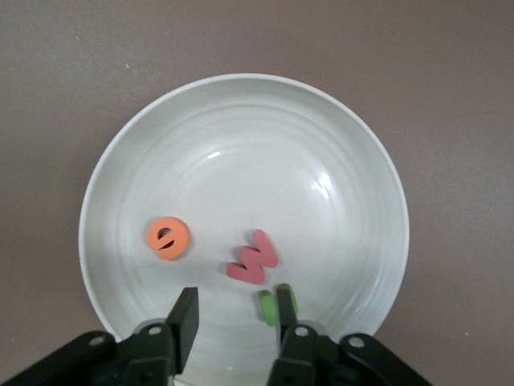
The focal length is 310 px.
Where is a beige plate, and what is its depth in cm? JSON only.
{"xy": [242, 128], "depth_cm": 19.8}
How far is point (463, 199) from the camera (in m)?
0.22
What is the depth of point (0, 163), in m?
0.19
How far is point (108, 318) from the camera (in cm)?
18.4
